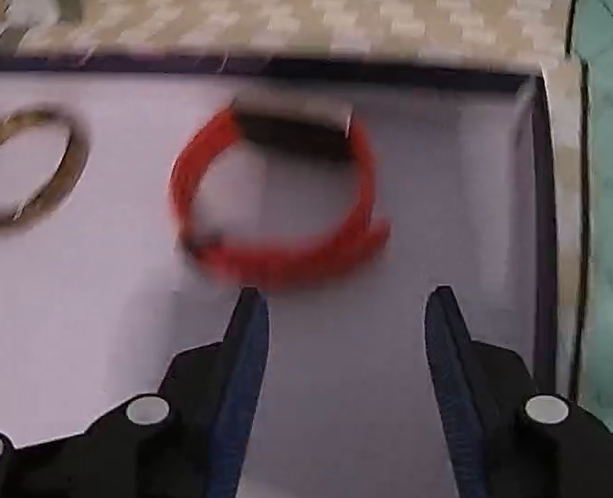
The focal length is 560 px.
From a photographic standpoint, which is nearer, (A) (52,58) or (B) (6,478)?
(B) (6,478)

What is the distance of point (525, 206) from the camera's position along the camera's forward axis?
161mm

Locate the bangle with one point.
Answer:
(23, 167)

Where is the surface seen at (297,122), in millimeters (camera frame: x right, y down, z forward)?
(-3, -41, 180)

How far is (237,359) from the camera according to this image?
97mm

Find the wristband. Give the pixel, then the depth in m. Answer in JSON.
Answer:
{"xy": [280, 195], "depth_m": 0.185}

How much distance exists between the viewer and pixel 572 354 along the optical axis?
14.3 cm

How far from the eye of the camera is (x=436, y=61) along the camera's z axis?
16.9 cm

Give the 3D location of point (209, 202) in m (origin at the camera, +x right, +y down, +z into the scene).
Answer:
(-0.033, -0.015, 0.188)

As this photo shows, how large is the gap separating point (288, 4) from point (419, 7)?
6.7 cm

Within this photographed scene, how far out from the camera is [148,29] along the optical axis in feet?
0.96

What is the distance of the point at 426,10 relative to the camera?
9.67 inches

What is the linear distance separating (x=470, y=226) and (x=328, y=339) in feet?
0.18

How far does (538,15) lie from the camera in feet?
0.75

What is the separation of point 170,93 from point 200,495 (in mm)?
169

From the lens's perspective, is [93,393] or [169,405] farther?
[93,393]

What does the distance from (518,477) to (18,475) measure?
74mm

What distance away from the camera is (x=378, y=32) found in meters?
0.26

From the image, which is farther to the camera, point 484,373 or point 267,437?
point 267,437

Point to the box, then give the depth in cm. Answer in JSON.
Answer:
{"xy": [540, 215], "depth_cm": 14.3}
